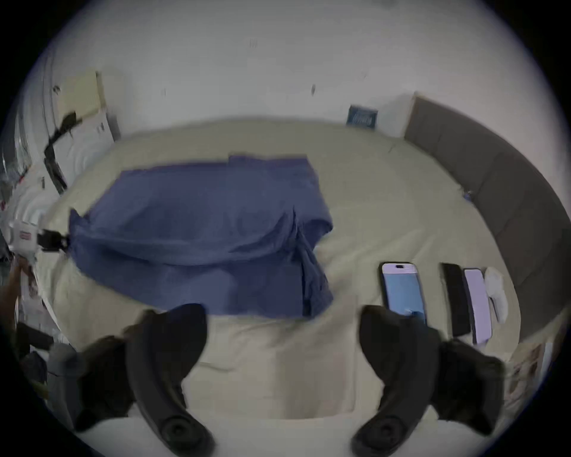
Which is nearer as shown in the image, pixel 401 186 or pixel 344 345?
pixel 344 345

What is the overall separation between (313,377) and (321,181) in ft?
1.151

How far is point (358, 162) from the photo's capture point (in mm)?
438

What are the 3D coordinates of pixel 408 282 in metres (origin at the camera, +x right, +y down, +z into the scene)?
(0.188, 0.082, 0.206)

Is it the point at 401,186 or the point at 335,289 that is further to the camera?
the point at 401,186

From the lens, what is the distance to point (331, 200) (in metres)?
0.318

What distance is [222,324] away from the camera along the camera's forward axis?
0.172 metres

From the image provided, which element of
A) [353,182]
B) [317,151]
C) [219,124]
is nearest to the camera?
[353,182]

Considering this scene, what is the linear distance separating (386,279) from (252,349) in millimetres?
200

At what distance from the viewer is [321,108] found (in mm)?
793

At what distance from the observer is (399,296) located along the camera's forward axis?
193 mm

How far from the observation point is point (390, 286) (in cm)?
20.4

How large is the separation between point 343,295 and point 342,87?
1.020m

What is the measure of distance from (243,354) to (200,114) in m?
1.194

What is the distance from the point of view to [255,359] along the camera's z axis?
14.8 cm

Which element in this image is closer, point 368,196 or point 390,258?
point 390,258

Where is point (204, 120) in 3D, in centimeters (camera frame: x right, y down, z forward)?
(-51.3, -69.0, 84.9)

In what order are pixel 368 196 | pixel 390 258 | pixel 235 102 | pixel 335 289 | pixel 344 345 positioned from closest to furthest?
1. pixel 344 345
2. pixel 335 289
3. pixel 390 258
4. pixel 368 196
5. pixel 235 102

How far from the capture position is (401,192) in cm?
34.7

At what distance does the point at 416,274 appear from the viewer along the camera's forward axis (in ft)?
0.704

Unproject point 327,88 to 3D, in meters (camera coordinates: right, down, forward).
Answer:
(0.232, -0.770, 0.700)

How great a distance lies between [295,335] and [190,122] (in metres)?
1.242

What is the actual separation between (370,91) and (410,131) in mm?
315
